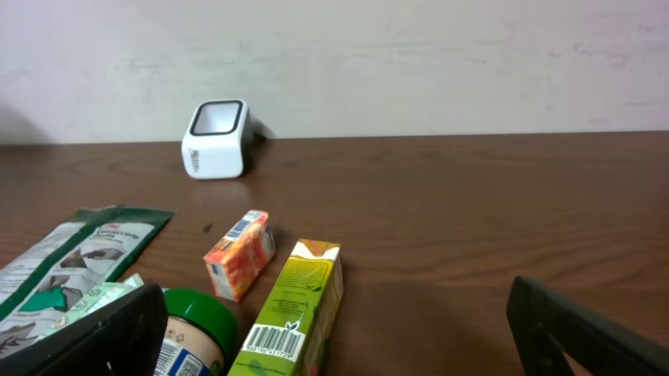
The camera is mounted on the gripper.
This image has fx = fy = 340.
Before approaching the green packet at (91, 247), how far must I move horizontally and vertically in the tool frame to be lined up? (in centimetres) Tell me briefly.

Shift 26.0 centimetres to the left and 13.9 centimetres down.

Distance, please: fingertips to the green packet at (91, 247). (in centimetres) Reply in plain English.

Distance from the fingertips to the green packet at (91, 247): 37.4 centimetres.

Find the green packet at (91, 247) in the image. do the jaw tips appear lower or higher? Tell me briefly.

In the image, the jaw tips appear lower than the green packet at (91, 247).

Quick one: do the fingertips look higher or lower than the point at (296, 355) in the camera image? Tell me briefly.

The fingertips are higher in the camera image.

